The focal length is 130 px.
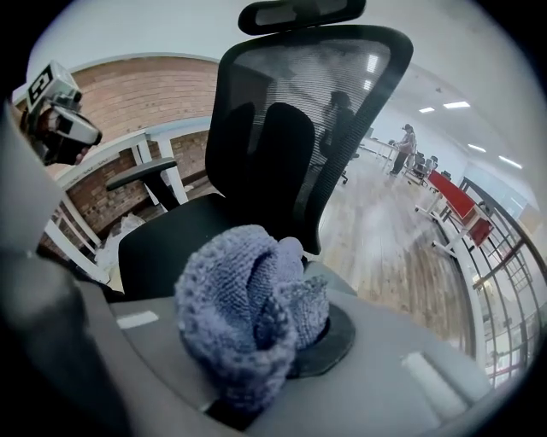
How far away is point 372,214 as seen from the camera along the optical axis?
134.6 centimetres

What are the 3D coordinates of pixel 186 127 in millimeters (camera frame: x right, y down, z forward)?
(-478, -485, 530)

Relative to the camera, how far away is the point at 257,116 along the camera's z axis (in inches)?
10.26

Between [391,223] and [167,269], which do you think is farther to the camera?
[391,223]

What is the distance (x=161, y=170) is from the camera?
12.88 inches

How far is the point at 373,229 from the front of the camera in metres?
1.160

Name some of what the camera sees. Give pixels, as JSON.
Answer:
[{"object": "bunched bluish knit cloth", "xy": [247, 316]}]

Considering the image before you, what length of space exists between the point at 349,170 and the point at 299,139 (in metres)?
2.743

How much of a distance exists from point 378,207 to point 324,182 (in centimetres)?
180.6

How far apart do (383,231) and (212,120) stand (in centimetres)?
164.5

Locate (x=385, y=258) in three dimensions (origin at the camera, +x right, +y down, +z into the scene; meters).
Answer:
(0.951, 0.354, 0.898)

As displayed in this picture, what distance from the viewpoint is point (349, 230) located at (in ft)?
3.680

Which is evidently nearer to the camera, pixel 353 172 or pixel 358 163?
pixel 353 172

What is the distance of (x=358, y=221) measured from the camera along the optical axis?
1.228 m

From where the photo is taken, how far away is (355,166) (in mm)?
2643

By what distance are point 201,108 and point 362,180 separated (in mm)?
2718

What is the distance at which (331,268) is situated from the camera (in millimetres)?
826

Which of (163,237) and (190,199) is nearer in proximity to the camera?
(163,237)
